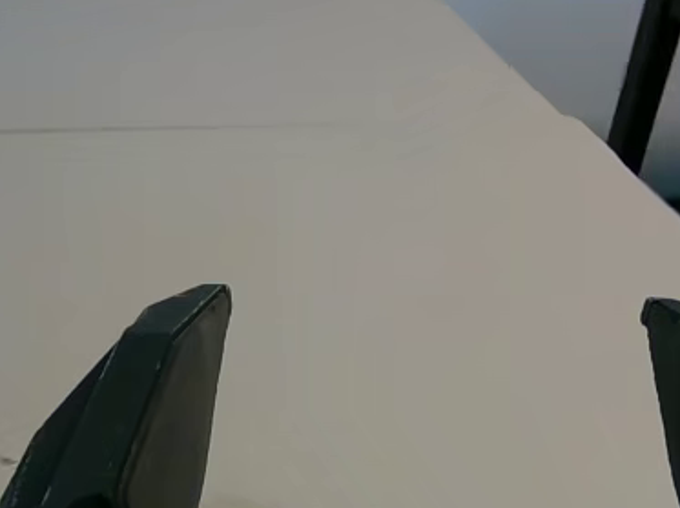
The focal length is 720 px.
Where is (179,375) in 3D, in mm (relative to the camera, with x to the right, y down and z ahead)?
(-22, 17, 99)

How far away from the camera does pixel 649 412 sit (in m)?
0.213

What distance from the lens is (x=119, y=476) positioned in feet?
0.255

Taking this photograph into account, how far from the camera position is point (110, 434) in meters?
0.083

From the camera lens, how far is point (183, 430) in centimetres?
10.0

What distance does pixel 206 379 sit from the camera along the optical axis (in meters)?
0.115

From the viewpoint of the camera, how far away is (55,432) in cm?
8.7

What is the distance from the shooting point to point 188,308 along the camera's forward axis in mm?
111

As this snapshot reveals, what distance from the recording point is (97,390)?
91 millimetres

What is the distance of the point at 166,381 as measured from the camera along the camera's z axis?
3.69 inches
